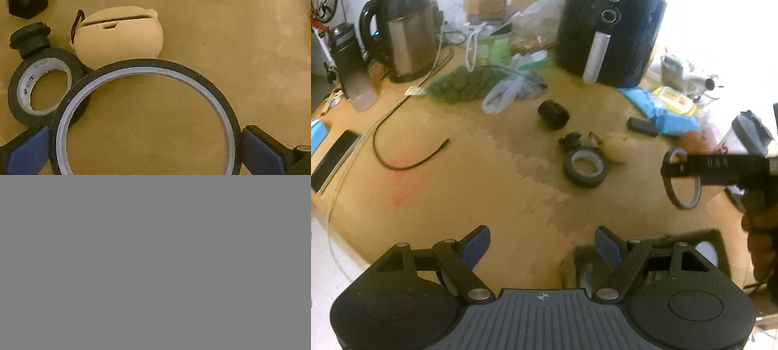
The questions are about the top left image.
Estimate the black cap at (31, 40)'s real width, not how big it looks in the image.
2.5 centimeters
which is deeper the tan pouch at (119, 40) or the thick black tape roll at (42, 87)
the thick black tape roll
How far away from the viewer does the black cap at (31, 40) sit?
28.6 centimeters
